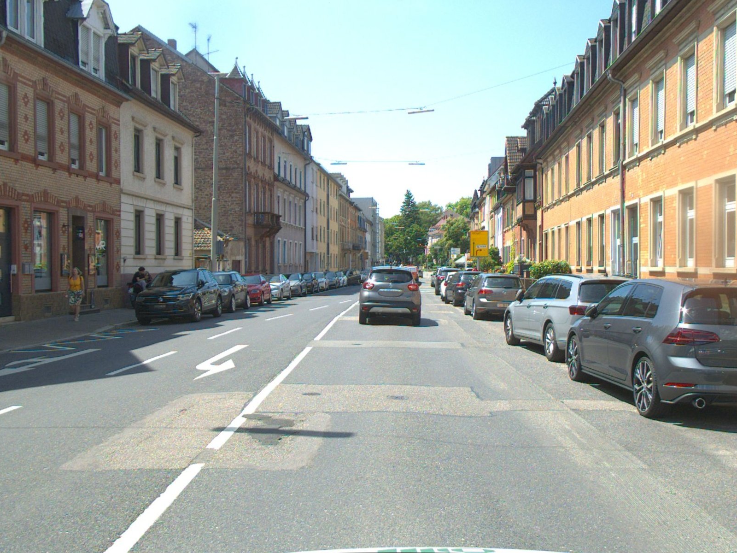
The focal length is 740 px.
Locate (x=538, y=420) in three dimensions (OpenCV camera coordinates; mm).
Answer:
(1715, 1381, 7449)

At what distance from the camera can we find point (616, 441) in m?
6.58

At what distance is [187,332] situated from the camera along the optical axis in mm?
19005

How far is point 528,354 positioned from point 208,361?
561 centimetres

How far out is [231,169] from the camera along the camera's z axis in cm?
4828

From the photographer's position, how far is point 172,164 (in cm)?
3517

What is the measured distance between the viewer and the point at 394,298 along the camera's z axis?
1996 cm

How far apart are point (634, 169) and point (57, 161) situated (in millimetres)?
18364

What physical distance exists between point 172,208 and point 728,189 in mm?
25536

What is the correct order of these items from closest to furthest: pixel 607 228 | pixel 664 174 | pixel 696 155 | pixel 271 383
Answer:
pixel 271 383 → pixel 696 155 → pixel 664 174 → pixel 607 228

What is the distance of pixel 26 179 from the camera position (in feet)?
73.9

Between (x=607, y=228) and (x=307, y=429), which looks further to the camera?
(x=607, y=228)

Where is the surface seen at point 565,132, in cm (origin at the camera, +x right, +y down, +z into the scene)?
(943, -657, 3531)

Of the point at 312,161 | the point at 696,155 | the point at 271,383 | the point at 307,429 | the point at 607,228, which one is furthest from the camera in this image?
the point at 312,161

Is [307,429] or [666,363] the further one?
[666,363]

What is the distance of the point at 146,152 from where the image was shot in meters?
32.0

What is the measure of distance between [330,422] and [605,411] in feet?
9.85

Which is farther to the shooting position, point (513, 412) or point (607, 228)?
point (607, 228)

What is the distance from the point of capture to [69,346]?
16.3 meters

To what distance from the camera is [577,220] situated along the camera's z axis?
1292 inches

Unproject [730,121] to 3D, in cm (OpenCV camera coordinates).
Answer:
(777, -316, 1568)

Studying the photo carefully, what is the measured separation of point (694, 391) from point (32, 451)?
6006mm

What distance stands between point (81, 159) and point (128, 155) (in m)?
4.03
